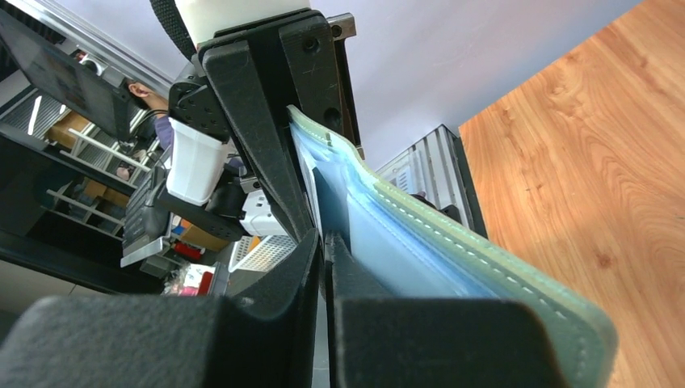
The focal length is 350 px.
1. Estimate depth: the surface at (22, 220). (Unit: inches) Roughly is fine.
about 142 in
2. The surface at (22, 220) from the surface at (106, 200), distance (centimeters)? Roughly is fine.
about 82 cm
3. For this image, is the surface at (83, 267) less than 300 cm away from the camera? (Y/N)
N
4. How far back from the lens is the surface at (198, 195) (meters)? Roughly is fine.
about 0.44 m
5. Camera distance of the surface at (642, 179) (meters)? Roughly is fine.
about 0.37 m
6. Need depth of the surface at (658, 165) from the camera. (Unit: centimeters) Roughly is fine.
about 37 cm
